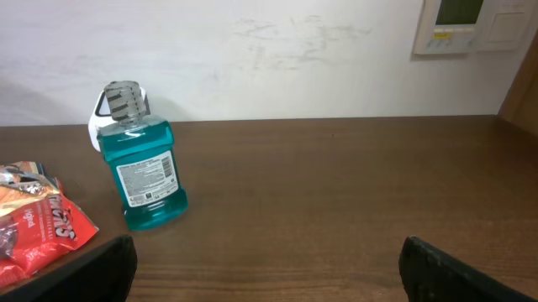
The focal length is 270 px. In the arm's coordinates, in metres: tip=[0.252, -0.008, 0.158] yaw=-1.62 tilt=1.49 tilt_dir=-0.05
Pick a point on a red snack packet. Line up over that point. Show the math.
Red snack packet: at (47, 227)
Going straight down, the gripper lands: below the picture
Gap right in the picture ≈ -0.243 m
Gap up in the picture ≈ 0.150 m
Picture right, in the arm's axes = (cos(yaw), sin(yaw)) = (cos(-1.62), sin(-1.62)) = (-0.049, -0.999)
Picture up, in the arm's axes = (-sin(yaw), cos(yaw)) = (0.999, -0.049)
Move = gap right * picture right + gap up * picture up = -0.243 * (-0.049, -0.999) + 0.150 * (0.999, -0.049) = (0.162, 0.235) m
Goal = tip + move = (0.252, -0.008) + (0.162, 0.235) = (0.414, 0.227) m
Length of the move = sqrt(0.162^2 + 0.235^2) = 0.285 m
Lined up before the move (within 0.02 m)? 0.285 >= 0.02, so no
